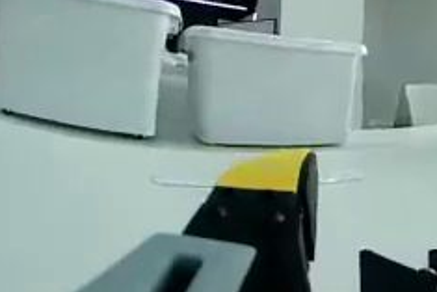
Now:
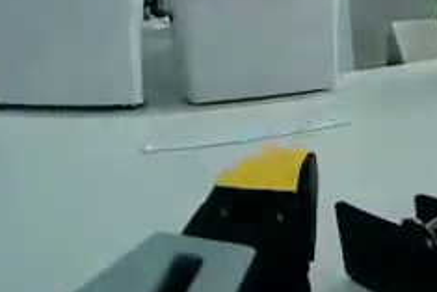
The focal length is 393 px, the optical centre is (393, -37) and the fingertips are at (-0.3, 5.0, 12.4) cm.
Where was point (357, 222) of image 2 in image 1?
[376, 268]
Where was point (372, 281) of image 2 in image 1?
out of view
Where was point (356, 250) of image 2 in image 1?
out of view
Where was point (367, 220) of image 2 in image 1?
[385, 265]
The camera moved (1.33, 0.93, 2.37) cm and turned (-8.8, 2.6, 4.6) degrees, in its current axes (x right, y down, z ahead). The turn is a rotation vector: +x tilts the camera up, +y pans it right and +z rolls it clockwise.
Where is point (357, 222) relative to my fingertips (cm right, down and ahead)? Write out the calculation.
Match in image 1: (376, 268)
Lens distortion: too large to triangulate
Depth: about 13.9 cm
Right of the camera: about -1.5 cm
Down from the camera: about 10.9 cm
Offset = (right, down, depth) - fingertips = (-1.5, 10.9, 13.9) - (-0.3, 5.0, 12.4) = (-1.2, 5.9, 1.5) cm
Between the fingers? no
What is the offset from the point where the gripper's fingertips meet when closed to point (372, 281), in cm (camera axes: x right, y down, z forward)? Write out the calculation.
Match in image 1: out of view, so can't triangulate
Depth: about 13.5 cm
Right of the camera: about -0.9 cm
Down from the camera: about 14.5 cm
Offset = (right, down, depth) - fingertips = (-0.9, 14.5, 13.5) - (-0.3, 5.0, 12.4) = (-0.6, 9.5, 1.1) cm
Between the fingers? no
